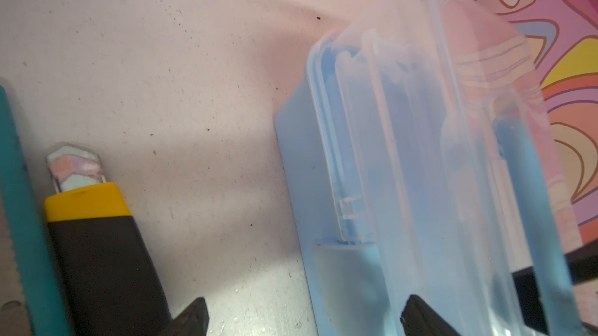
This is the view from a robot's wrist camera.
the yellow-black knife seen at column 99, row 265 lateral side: Left.
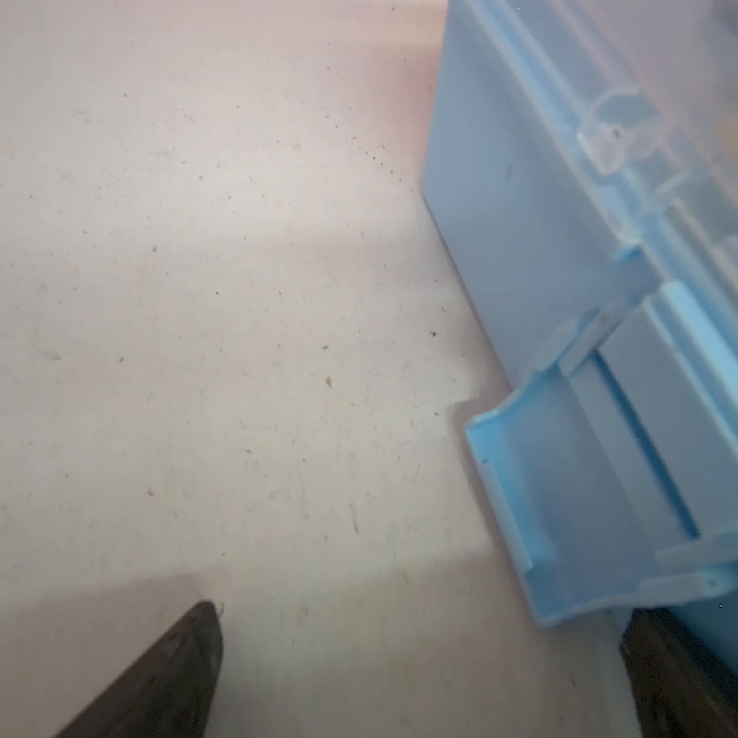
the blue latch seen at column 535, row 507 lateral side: Right.
